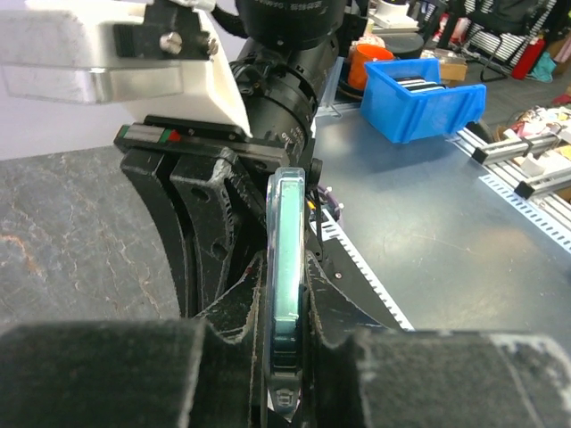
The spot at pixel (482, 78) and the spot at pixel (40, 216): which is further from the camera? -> The spot at pixel (482, 78)
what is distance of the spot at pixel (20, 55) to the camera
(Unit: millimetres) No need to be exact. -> 96 mm
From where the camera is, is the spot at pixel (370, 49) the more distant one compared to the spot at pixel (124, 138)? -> Yes
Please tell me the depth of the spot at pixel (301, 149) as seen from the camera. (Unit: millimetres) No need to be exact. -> 191 mm
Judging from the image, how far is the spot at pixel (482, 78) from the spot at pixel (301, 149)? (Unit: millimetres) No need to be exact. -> 3869 mm
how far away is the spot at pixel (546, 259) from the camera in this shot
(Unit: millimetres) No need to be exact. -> 541 mm
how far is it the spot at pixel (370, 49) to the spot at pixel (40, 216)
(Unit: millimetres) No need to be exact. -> 720 mm
